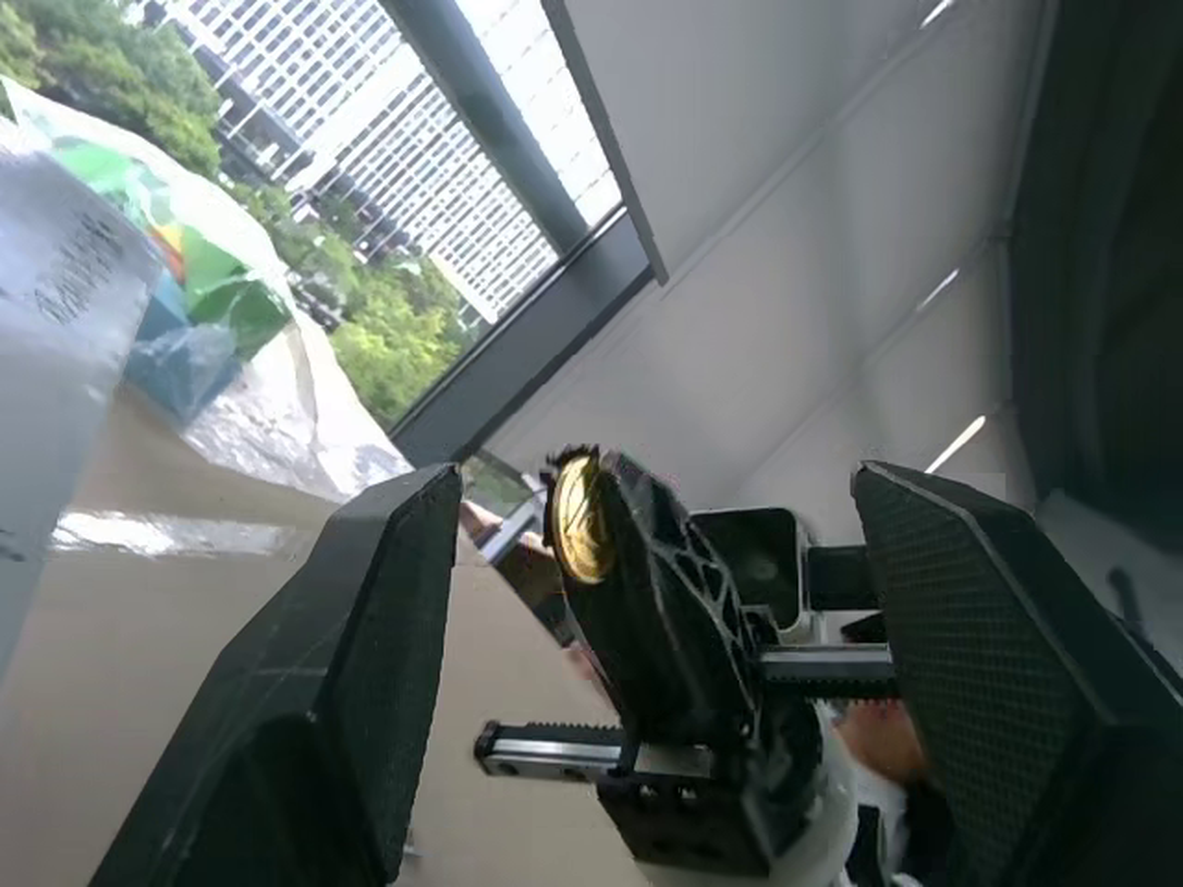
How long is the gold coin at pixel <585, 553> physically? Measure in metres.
0.023 metres

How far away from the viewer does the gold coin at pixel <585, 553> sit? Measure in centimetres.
12.9 centimetres

